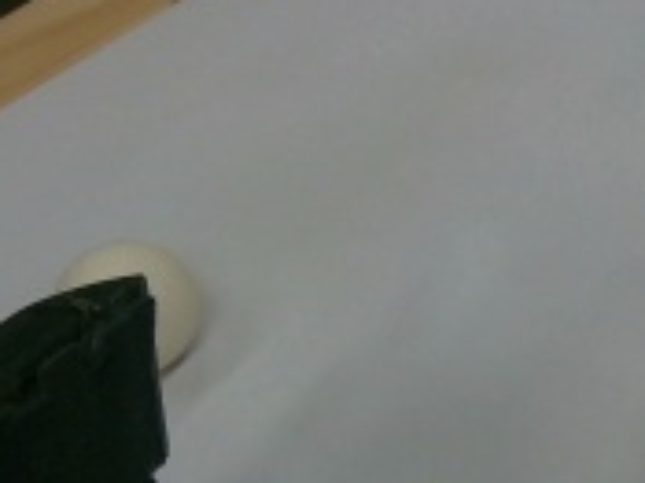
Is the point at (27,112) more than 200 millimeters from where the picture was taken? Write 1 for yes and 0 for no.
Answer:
1
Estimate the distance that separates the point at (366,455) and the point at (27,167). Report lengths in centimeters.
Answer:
18.6 centimeters
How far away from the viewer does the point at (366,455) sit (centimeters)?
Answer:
22.4 centimeters
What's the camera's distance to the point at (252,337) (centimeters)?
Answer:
25.9 centimeters
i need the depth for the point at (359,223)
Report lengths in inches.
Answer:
11.1 inches
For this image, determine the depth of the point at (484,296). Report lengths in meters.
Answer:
0.252 meters
